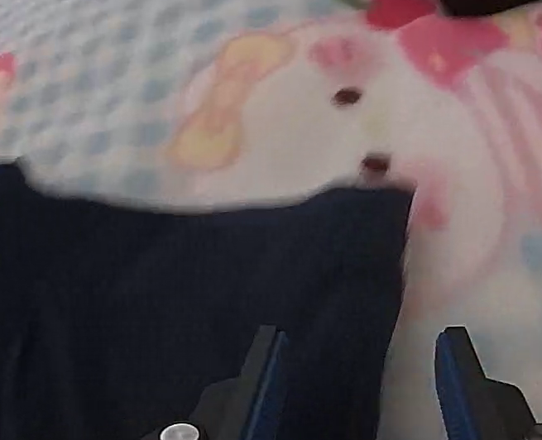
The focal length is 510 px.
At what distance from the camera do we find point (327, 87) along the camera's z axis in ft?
0.66

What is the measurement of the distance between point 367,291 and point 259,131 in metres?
0.09

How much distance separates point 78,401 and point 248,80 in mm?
149

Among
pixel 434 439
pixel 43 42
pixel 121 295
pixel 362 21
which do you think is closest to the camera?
pixel 434 439

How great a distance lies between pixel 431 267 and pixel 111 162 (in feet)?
0.51

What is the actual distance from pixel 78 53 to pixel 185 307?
8.30 inches

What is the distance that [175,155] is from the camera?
0.22 metres

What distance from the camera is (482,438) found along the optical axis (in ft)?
0.24

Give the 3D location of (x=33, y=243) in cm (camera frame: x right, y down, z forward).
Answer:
(-10.7, 1.1, 21.0)

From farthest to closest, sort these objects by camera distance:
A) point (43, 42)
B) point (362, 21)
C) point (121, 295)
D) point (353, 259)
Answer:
point (43, 42) → point (362, 21) → point (121, 295) → point (353, 259)

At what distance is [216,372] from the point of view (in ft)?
0.50

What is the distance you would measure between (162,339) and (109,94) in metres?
0.15

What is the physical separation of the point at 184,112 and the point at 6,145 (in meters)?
0.14

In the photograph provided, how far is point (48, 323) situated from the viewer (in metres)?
0.19

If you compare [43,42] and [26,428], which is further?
[43,42]

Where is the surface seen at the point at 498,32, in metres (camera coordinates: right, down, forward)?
(0.091, -0.078, 0.184)

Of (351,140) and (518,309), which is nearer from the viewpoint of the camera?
(518,309)

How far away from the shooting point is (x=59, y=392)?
17.4 centimetres

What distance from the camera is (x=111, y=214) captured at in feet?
0.67

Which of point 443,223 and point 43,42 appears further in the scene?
point 43,42

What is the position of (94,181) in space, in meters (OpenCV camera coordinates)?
(-0.084, -0.018, 0.231)

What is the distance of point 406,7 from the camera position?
0.692ft

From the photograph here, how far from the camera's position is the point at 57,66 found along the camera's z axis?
305 millimetres
